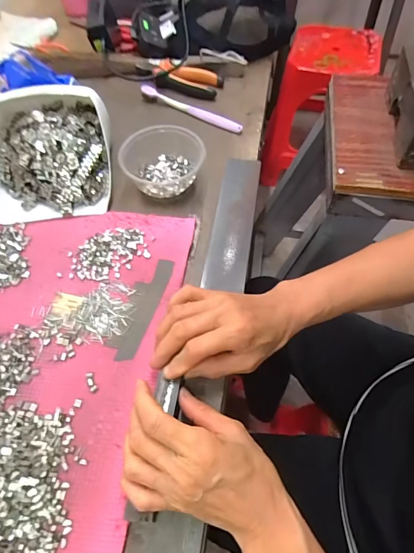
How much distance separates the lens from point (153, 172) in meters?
0.49

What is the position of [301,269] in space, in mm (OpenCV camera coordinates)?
(181, -14, 681)

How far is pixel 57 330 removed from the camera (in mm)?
374

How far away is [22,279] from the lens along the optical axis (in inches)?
16.03

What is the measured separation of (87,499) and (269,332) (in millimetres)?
205

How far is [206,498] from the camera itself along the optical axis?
259mm

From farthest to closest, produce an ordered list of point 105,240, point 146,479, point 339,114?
1. point 339,114
2. point 105,240
3. point 146,479

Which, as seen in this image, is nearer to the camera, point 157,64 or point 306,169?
point 157,64

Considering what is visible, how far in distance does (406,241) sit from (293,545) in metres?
0.30

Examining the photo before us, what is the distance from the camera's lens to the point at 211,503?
261mm

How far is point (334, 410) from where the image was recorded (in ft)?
1.83

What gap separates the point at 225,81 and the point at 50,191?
1.157 ft

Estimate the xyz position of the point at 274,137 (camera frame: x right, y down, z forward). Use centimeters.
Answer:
(24.7, -51.0, 131.6)

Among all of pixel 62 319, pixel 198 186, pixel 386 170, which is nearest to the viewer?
pixel 62 319

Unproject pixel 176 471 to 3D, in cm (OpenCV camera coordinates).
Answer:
(-2.2, 14.1, 25.9)

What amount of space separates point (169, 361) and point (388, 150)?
48.5cm

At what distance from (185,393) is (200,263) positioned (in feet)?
0.53

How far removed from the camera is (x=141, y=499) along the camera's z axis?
0.882ft

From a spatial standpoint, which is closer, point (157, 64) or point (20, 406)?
point (20, 406)

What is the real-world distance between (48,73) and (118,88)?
0.408 ft

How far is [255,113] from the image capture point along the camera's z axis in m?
0.56

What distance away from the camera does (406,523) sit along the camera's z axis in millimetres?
301

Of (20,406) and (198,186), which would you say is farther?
(198,186)
